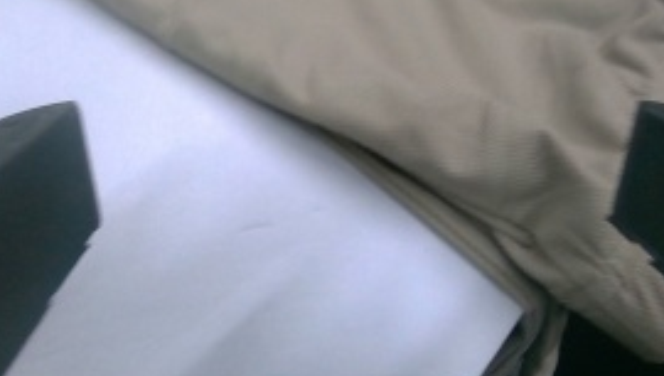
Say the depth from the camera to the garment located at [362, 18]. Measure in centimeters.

18.8 centimeters

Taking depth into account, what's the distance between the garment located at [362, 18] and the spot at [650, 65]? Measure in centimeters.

10.4 centimeters

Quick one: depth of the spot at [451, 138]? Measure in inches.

6.0 inches

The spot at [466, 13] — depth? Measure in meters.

0.196 meters

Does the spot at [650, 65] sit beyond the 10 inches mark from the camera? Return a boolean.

False

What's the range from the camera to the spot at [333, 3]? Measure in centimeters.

19.0 centimeters

